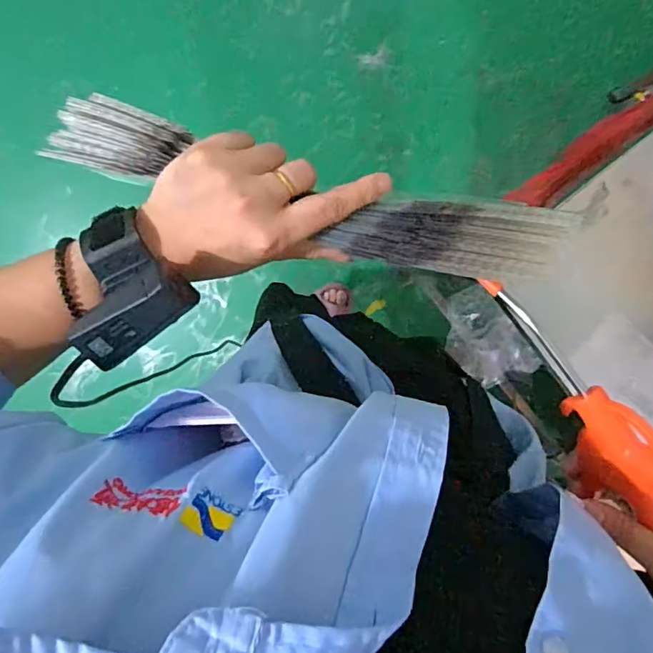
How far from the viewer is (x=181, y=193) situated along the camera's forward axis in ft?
0.968

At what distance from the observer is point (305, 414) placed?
0.261 meters

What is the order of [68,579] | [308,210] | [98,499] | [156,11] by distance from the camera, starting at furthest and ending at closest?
1. [156,11]
2. [308,210]
3. [98,499]
4. [68,579]

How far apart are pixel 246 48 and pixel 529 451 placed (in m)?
1.242

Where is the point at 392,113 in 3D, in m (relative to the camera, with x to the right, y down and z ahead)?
(0.169, -0.543, 1.313)

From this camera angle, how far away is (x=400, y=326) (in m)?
1.320

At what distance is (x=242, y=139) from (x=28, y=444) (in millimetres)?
196

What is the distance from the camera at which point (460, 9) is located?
1.274 meters

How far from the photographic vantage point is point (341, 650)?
16.7 cm

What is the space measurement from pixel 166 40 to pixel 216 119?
0.692ft

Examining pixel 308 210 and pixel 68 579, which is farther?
pixel 308 210

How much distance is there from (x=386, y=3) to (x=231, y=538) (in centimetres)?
140.1

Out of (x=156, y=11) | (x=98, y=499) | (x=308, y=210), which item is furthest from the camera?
(x=156, y=11)

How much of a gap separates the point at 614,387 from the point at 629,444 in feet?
1.518

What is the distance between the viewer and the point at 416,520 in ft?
0.730

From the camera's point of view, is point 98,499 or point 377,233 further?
point 377,233

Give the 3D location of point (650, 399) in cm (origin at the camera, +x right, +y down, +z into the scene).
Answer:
(44.1, 10.0, 69.9)

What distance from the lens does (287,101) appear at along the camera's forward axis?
1.305 meters

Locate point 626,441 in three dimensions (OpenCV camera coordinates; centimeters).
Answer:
(17.1, 6.5, 29.3)

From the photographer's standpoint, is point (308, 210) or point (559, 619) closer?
point (559, 619)

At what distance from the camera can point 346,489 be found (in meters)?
0.218

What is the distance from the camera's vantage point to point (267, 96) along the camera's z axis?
1301mm

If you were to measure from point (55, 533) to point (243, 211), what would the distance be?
0.177 metres
